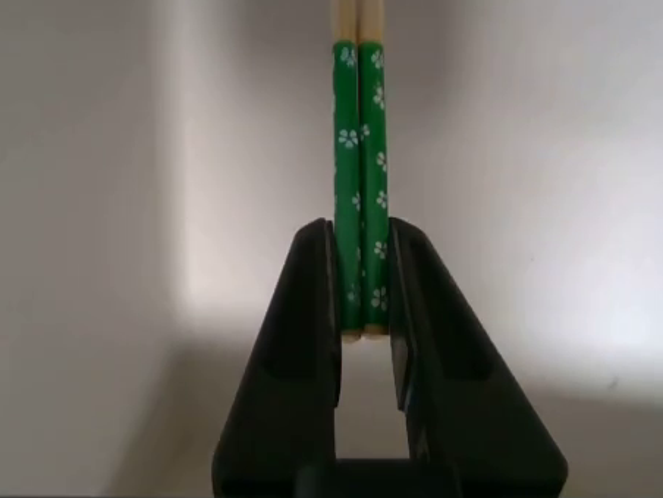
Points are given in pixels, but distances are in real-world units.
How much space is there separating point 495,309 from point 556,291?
28 mm

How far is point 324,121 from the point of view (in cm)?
21.1

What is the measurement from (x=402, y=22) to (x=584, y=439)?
21.3cm

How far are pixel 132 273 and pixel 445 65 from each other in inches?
6.39

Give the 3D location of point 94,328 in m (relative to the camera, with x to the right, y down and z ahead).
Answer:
(-0.099, 0.033, 0.198)

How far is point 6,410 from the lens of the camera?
0.16 meters

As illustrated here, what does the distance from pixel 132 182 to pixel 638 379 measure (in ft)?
0.81

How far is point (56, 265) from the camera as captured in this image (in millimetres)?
176

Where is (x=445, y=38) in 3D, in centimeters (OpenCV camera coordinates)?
(4.5, -8.3, 18.9)

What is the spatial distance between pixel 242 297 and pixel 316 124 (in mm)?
94

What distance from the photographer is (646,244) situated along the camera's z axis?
0.671ft

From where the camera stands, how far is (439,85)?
7.72 inches

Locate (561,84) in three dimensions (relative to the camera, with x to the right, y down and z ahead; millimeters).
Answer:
(90, -65, 189)

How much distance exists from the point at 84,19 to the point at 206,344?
16.1 cm

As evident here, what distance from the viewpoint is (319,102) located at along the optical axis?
0.21 m

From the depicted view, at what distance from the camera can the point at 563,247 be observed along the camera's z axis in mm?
211

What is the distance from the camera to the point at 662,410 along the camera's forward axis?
0.23 meters

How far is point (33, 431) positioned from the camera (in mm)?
173
